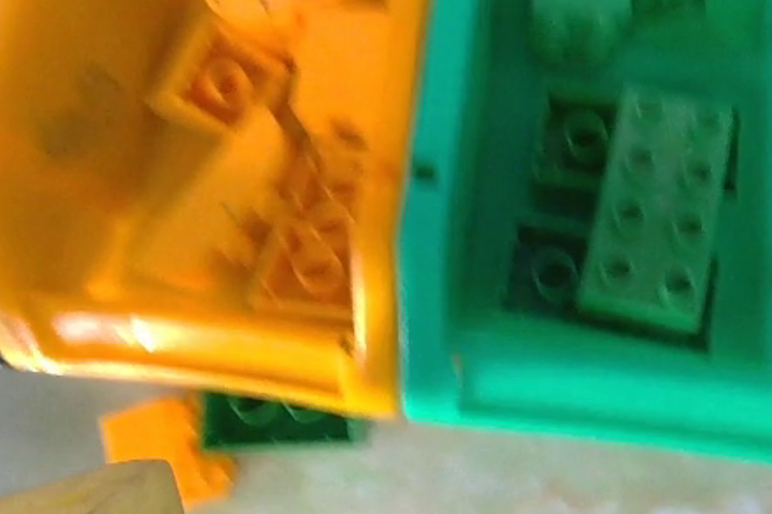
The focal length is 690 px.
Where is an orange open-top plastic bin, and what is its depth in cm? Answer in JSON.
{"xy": [76, 192], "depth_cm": 21.2}
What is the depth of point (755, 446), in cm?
18.0
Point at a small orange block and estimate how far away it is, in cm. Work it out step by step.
Location: (158, 428)
Edges: (151, 402), (184, 508)
Apparent size = √((184 − 151)² + (508 − 402)²) = 111 px
Physical size ≈ 3.2 cm
Depth = focal length × physical size ÷ apparent size = 690 × 3.2 ÷ 111 = 19.9 cm
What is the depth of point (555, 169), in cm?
21.8
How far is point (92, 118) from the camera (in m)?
0.215
